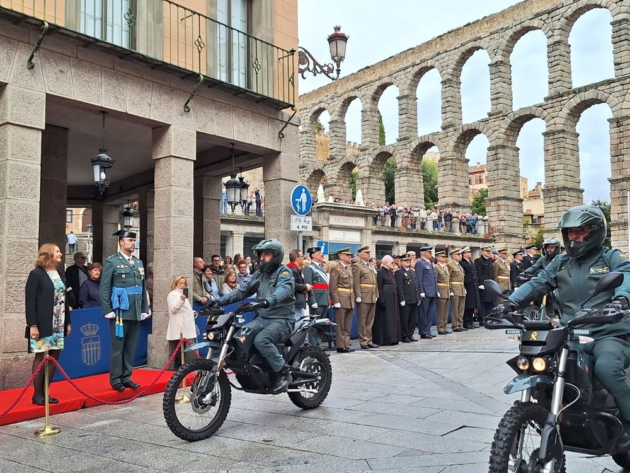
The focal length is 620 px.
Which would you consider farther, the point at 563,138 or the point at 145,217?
the point at 563,138

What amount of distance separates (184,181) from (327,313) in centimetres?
406

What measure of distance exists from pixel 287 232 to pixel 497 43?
33.4 m

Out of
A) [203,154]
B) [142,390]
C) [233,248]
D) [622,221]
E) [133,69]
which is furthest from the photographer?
[622,221]

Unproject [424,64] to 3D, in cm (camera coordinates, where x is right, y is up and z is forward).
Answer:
(788, 1242, 4450)

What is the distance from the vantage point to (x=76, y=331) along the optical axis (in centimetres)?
891

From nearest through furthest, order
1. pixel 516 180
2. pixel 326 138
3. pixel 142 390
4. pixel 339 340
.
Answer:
pixel 142 390 → pixel 339 340 → pixel 516 180 → pixel 326 138

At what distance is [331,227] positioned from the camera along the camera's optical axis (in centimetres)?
2492

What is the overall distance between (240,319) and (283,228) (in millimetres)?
5905

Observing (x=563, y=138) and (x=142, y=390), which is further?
(x=563, y=138)

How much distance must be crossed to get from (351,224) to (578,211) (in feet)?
70.6

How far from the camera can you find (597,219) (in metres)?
4.39

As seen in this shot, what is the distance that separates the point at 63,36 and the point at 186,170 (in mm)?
2772

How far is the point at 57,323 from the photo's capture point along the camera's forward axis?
288 inches

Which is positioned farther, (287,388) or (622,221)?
(622,221)

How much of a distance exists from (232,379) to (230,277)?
328cm

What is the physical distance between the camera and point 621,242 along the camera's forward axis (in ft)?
112

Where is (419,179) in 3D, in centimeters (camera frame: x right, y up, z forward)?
(768, 420, 4550)

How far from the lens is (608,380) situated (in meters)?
3.88

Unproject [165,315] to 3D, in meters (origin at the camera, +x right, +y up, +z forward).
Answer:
(-2.40, -1.27, 9.92)

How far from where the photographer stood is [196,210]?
1536 centimetres

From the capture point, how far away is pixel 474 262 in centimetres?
1773

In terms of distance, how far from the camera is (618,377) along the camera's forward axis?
12.7 ft
